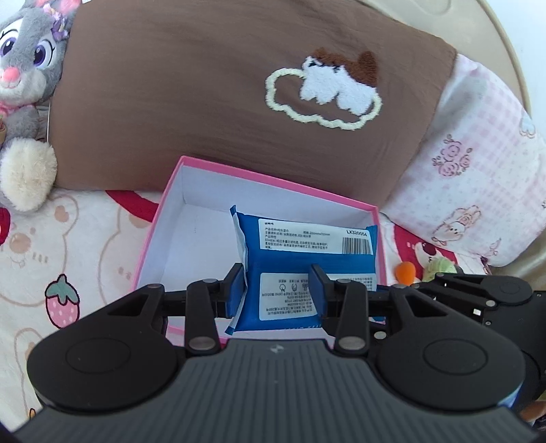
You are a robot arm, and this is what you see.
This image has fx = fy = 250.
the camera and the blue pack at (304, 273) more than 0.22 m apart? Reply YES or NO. NO.
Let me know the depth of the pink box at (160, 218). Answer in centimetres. About 27.1 cm from the camera.
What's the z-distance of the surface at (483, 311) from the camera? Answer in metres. The surface at (483, 311) sits about 0.109 m away.
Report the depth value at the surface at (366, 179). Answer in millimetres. Maybe 375 mm.
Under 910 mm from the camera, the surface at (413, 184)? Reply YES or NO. YES.
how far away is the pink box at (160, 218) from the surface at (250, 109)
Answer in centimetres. Straight line: 17.4 cm.
